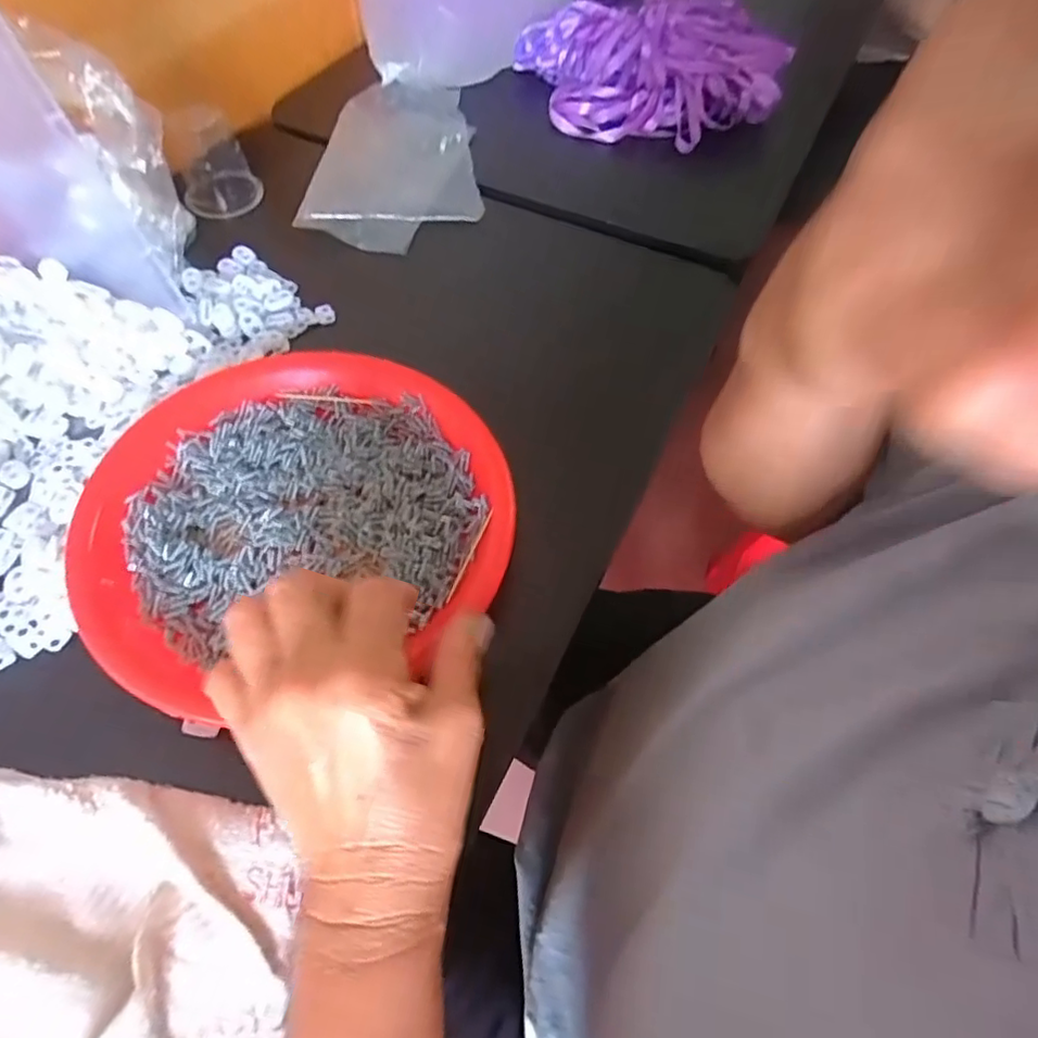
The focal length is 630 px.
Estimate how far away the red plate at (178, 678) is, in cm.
35.9
